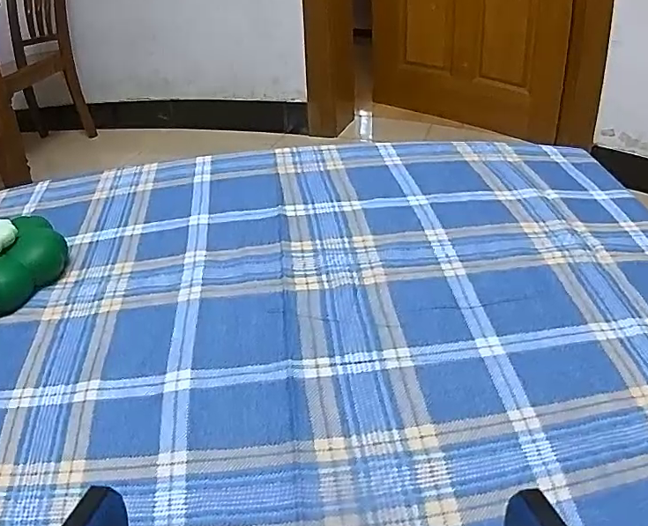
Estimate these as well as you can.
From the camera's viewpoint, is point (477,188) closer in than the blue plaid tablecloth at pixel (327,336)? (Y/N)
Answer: N
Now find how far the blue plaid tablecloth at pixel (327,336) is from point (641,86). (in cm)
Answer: 165.9 centimeters
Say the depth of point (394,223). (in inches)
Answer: 14.0 inches
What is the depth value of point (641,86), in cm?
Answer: 144.3 centimeters
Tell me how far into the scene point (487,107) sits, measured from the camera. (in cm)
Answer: 194.1 centimeters
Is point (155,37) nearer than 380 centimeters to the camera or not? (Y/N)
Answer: Y
